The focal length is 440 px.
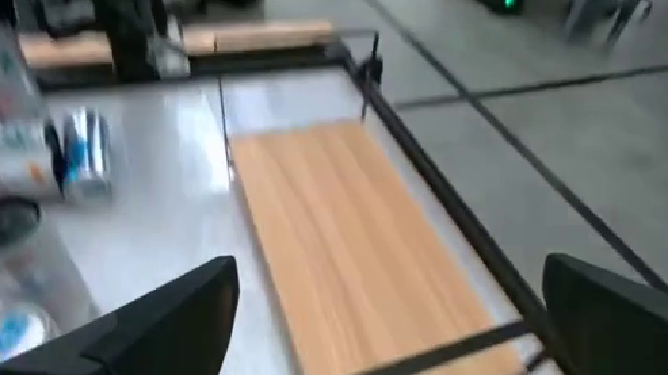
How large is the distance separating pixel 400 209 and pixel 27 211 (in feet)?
1.206

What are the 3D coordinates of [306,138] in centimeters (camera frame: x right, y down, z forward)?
(-3.6, -6.6, 61.1)

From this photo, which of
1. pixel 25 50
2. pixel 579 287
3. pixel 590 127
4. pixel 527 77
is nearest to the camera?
pixel 579 287

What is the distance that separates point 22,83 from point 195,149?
0.215 m

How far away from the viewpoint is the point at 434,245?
49.8 centimetres

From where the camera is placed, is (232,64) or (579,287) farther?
(232,64)

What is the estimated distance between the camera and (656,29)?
3441 mm

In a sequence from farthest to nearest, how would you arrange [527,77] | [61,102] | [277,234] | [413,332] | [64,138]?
[527,77] > [61,102] > [64,138] > [277,234] > [413,332]

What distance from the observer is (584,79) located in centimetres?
271.5

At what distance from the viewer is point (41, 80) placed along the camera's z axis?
70.0 centimetres

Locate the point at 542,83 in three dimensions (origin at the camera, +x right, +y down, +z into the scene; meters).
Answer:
(1.255, -0.625, 2.620)

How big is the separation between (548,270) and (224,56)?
80.2 centimetres

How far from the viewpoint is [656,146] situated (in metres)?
2.258

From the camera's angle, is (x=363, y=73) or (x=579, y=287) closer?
(x=579, y=287)

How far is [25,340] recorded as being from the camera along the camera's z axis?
0.954 feet

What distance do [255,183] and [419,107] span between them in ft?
6.066

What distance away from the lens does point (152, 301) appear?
78mm

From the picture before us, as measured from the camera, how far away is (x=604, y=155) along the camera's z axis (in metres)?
2.160

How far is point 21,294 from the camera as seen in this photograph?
34.9 cm

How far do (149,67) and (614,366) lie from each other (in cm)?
76.9

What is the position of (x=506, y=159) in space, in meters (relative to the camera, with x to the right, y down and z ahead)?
(0.805, -0.132, 2.035)

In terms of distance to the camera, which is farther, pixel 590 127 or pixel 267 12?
pixel 267 12

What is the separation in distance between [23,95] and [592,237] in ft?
6.153
